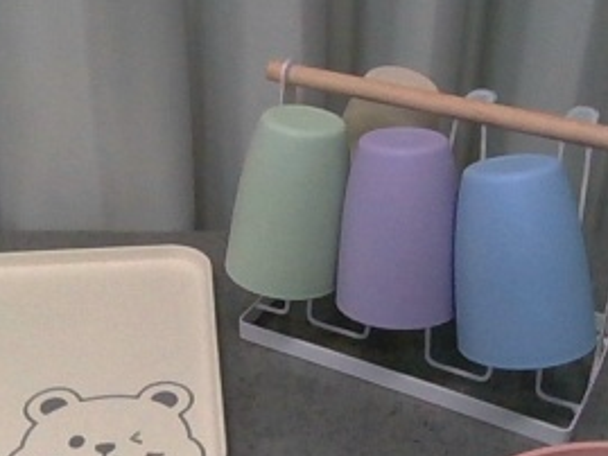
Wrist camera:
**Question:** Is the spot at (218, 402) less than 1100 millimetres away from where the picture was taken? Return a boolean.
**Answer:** true

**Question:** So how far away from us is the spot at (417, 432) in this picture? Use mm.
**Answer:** It's about 549 millimetres away.

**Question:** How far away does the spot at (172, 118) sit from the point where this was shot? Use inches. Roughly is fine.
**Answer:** 29 inches from the camera.

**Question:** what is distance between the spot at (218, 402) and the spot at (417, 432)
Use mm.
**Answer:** Looks like 124 millimetres.

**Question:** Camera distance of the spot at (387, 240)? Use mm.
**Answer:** It's 526 millimetres away.

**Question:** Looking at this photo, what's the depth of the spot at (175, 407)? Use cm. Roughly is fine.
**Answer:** Somewhere near 56 centimetres.

